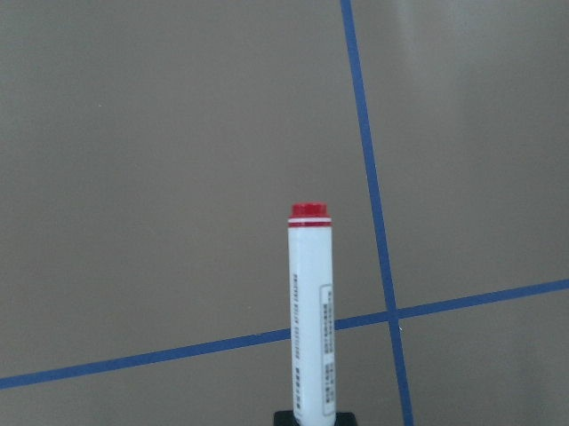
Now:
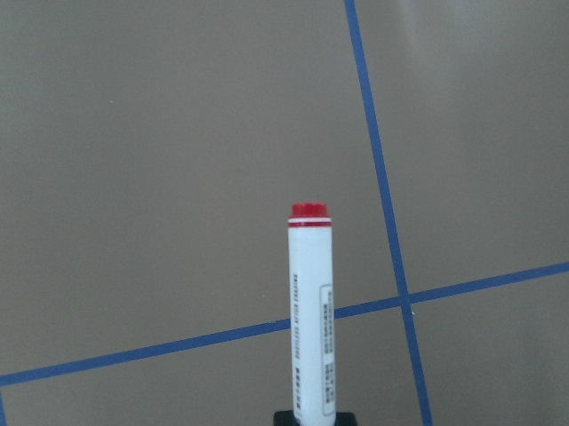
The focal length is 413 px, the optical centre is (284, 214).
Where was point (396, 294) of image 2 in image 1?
[384, 308]
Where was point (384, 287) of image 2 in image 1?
[372, 301]
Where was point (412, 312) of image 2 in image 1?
[400, 328]
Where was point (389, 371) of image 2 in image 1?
[375, 386]
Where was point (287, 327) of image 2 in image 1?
[271, 340]
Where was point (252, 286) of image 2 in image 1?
[236, 296]
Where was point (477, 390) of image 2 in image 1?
[464, 407]
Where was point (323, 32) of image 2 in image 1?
[317, 35]
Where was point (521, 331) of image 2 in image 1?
[510, 349]
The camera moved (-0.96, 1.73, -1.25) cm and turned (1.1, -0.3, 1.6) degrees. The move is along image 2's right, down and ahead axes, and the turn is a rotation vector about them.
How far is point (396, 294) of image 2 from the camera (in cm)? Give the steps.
Same point in image 1: (384, 308)
Lens distortion: small
With the camera's turn undone = (384, 308) rotated by (-1.1, 0.3, -1.6) degrees = (389, 314)
Disparity in y = 314 - 294 = 20 px
Pixels from centre = 314 - 214 = 100 px
Depth = (focal length * move down - pixels from centre * move ahead) / disparity = (413 * 1.73 - 100 * (-1.25)) / 20 = (714.49 - (-125)) / 20 = 839.49 / 20 = 42.0 cm
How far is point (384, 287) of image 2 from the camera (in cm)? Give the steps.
Same point in image 1: (372, 301)
Lens distortion: small
With the camera's turn undone = (372, 301) rotated by (-1.1, 0.3, -1.6) degrees = (377, 307)
Disparity in y = 307 - 287 = 20 px
Pixels from centre = 307 - 214 = 93 px
Depth = (focal length * move down - pixels from centre * move ahead) / disparity = (413 * 1.73 - 93 * (-1.25)) / 20 = (714.49 - (-116.25)) / 20 = 830.74 / 20 = 41.5 cm
